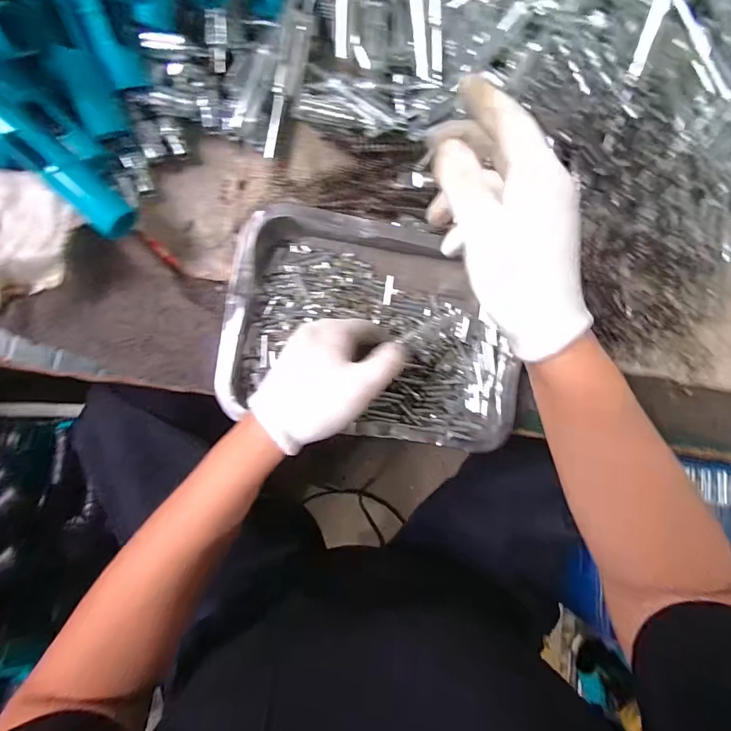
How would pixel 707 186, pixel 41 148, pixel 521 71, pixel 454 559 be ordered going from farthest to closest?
pixel 454 559
pixel 707 186
pixel 521 71
pixel 41 148

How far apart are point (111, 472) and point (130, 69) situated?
39.0 cm

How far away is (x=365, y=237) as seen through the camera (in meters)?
0.346

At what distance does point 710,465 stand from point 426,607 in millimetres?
549

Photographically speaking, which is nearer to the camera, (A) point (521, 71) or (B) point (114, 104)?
(B) point (114, 104)

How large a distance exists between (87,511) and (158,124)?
16.76 inches

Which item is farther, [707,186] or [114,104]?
[707,186]

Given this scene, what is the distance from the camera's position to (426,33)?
1.193 ft

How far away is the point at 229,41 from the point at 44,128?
170mm

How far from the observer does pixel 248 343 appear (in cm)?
34.8

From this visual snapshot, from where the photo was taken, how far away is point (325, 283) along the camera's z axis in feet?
1.186

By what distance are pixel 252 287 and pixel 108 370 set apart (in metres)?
0.140

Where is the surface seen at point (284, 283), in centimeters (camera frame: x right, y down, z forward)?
(-7.2, -7.6, 35.5)

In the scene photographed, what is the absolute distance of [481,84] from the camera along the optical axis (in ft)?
0.700

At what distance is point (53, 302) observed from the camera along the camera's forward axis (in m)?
0.329

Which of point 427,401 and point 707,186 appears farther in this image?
point 707,186

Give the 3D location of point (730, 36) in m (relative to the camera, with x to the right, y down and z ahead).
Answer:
(0.362, -0.328, 0.372)

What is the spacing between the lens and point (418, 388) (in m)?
0.374

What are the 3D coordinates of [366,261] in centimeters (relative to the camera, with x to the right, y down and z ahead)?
(0.1, -9.8, 36.3)

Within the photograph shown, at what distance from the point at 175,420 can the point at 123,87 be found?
1.057ft

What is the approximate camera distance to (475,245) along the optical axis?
0.222 m

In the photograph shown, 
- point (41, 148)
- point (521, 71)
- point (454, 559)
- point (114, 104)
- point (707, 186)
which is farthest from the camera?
point (454, 559)

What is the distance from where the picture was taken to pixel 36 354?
33.4cm
